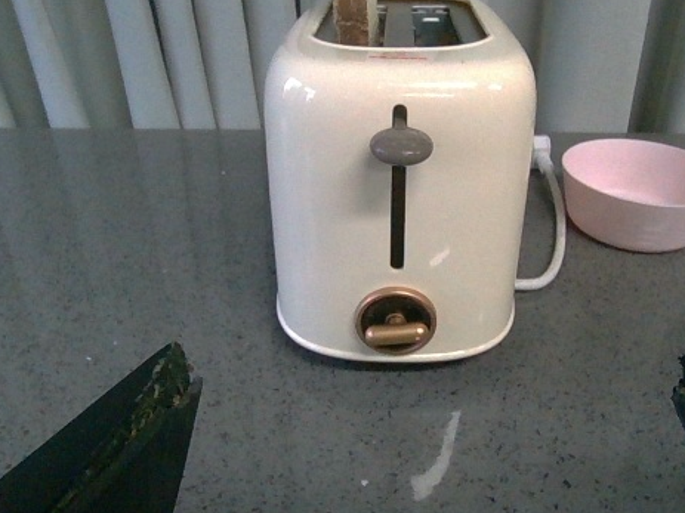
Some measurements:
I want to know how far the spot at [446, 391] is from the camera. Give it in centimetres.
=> I'd say 30.8 cm.
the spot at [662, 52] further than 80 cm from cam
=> Nope
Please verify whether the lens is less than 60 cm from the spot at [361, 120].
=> Yep
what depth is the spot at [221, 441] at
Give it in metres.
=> Roughly 0.287 m from the viewpoint.
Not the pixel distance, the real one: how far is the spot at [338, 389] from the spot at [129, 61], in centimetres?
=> approx 46.9 cm
